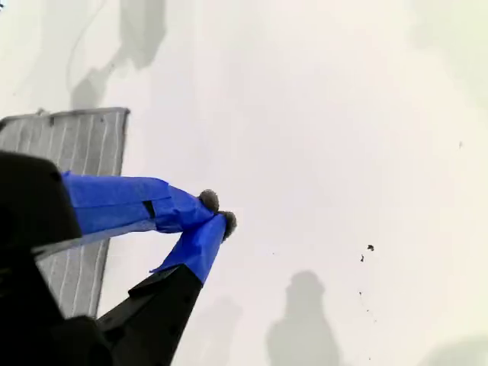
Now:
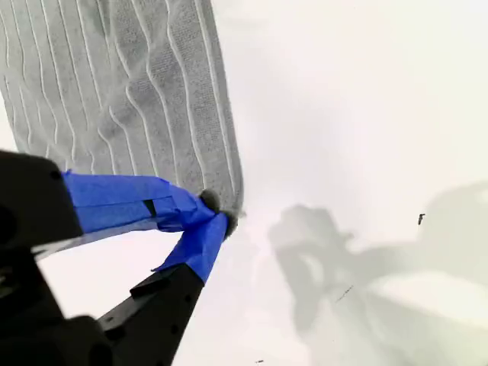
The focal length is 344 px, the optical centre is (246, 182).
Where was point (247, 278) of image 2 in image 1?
out of view
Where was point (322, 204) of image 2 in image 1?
out of view
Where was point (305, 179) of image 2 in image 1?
out of view
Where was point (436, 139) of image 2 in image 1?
out of view
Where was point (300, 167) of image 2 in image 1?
out of view
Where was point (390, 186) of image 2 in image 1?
out of view
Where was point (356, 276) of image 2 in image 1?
out of view
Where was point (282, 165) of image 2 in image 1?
out of view
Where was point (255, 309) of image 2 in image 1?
out of view
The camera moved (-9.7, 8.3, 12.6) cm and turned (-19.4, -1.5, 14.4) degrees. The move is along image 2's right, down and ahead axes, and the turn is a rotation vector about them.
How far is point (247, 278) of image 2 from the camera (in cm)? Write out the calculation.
In image 1: out of view, so can't triangulate
Depth ~ 20.5 cm
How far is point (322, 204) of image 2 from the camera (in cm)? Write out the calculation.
In image 1: out of view, so can't triangulate
Depth ~ 17.4 cm
